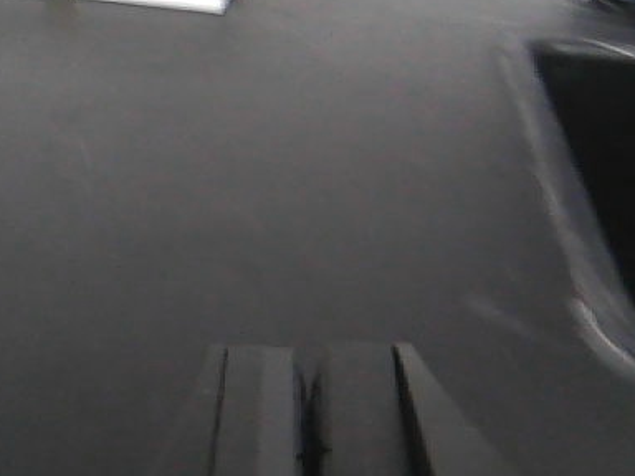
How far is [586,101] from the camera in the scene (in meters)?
0.702

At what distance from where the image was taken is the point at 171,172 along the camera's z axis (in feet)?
1.529

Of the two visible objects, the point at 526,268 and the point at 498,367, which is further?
the point at 526,268

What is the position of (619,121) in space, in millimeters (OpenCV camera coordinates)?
(260, -101, 709)

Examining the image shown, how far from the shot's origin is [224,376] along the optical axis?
110 millimetres

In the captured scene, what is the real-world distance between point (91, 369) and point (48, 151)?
0.190m

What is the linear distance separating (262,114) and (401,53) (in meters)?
0.165

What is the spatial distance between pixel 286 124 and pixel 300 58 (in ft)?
0.395

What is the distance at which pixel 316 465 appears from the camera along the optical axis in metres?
0.096

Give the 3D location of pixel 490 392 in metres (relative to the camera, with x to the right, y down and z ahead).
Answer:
(0.069, 0.062, 0.335)

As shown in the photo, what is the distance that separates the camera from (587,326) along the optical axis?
372mm

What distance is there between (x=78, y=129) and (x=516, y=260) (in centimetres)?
27.4

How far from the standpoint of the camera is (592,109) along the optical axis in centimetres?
70.5

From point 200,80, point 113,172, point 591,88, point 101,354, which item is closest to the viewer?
point 101,354

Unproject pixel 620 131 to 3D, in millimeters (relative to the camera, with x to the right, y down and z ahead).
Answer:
(263, -93, 714)

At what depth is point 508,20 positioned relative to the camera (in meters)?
0.738

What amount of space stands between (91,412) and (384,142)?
271mm

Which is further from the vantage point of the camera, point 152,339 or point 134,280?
point 134,280

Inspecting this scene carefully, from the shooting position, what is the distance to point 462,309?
1.239 feet

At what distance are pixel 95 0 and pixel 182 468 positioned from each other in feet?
2.213

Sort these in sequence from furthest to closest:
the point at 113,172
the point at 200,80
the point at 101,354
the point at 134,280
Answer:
1. the point at 200,80
2. the point at 113,172
3. the point at 134,280
4. the point at 101,354

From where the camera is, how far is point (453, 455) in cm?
9.3
